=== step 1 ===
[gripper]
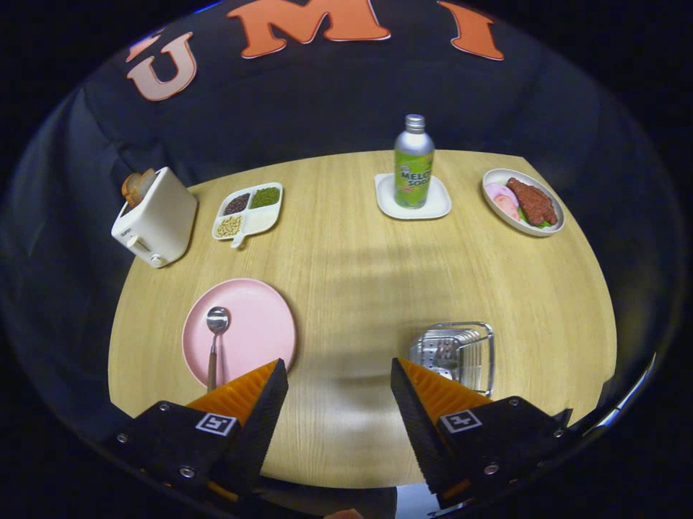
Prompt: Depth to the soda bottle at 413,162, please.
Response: 13.1 inches

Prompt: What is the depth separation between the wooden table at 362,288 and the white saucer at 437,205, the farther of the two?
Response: 3.2 inches

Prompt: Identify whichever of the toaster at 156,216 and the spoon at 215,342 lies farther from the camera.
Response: the toaster

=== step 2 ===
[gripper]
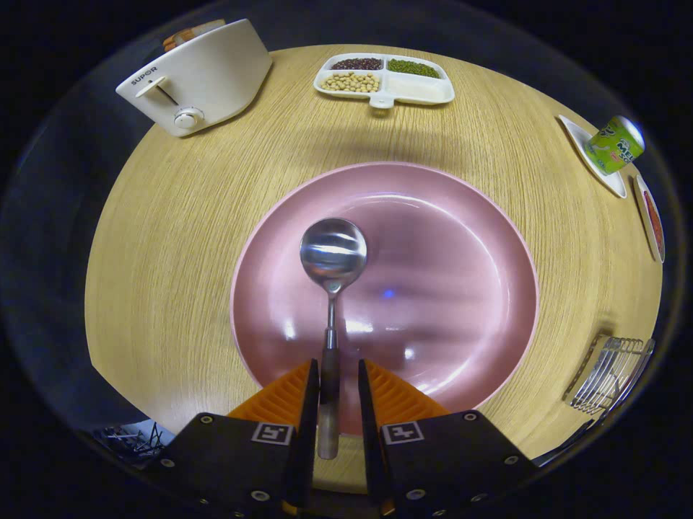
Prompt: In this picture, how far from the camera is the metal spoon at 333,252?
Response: 6.3 inches

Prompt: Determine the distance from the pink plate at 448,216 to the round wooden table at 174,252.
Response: 10.0 inches

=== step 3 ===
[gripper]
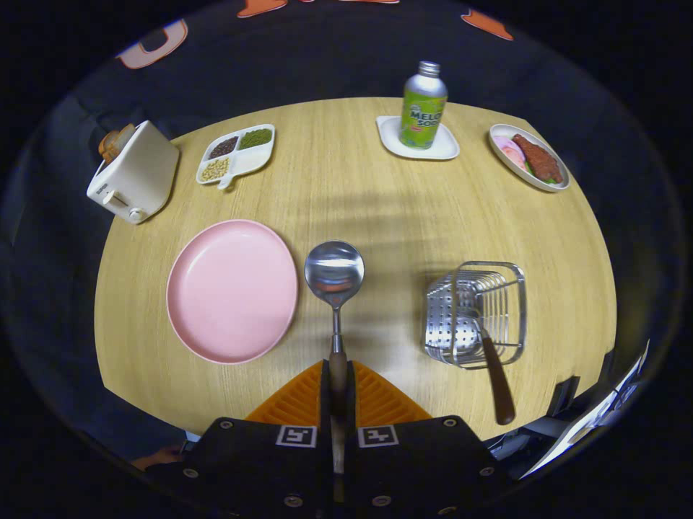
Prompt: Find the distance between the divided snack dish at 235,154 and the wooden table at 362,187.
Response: 10.6 inches

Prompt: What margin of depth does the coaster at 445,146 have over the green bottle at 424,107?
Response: 4.2 inches

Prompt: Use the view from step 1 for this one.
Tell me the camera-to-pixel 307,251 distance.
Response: 16.4 inches

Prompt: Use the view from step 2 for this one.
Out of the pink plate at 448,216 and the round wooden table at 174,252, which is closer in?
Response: the pink plate

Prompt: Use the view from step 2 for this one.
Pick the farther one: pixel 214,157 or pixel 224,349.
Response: pixel 214,157

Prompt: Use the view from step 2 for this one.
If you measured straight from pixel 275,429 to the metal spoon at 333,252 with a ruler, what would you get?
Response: 4.9 inches

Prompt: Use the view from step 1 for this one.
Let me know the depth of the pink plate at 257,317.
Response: 13.5 inches

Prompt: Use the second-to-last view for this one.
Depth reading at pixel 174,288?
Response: 7.4 inches

